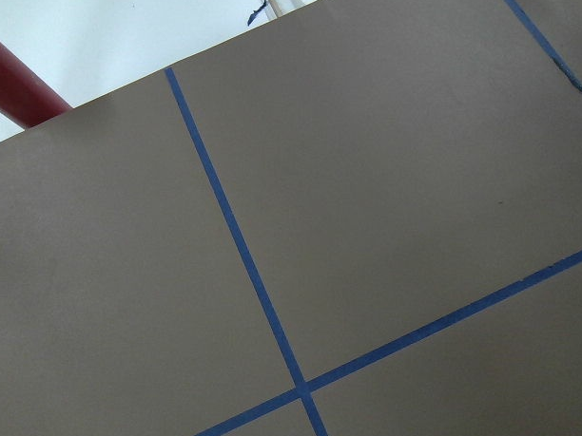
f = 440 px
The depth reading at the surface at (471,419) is 395 mm.
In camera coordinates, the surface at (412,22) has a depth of 520 mm.
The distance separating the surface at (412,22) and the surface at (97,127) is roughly 392 mm.
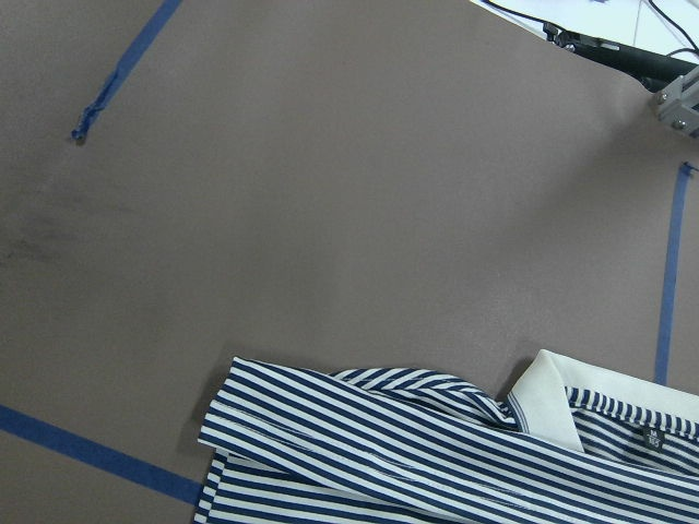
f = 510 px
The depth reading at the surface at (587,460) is 294 mm.
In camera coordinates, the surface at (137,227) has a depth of 285 mm.
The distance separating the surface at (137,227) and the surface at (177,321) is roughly 59 mm.
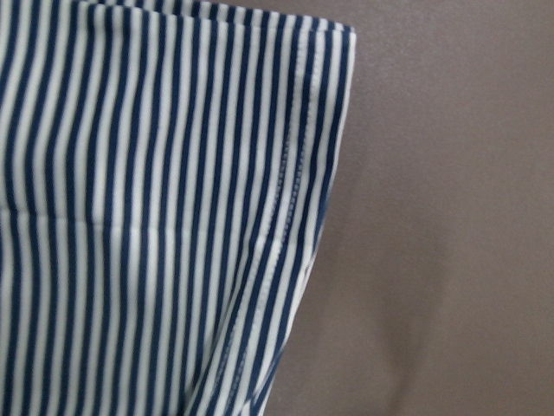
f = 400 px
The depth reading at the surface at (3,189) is 131 mm.
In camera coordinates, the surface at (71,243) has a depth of 137 mm.
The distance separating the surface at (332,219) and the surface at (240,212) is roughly 37 mm.
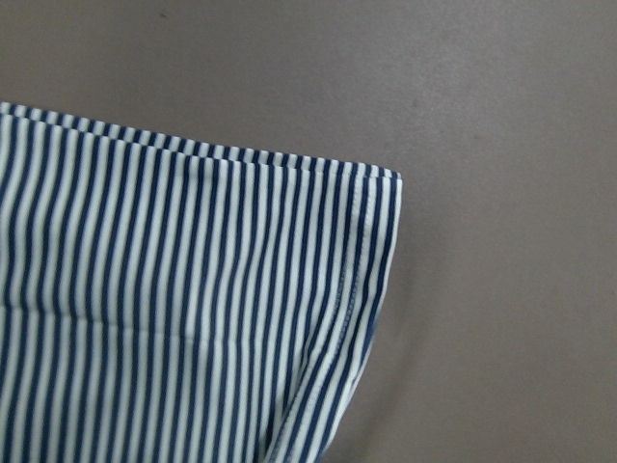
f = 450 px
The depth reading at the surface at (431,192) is 210 mm.
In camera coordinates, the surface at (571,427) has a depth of 222 mm.
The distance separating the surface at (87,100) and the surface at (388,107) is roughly 130 mm.
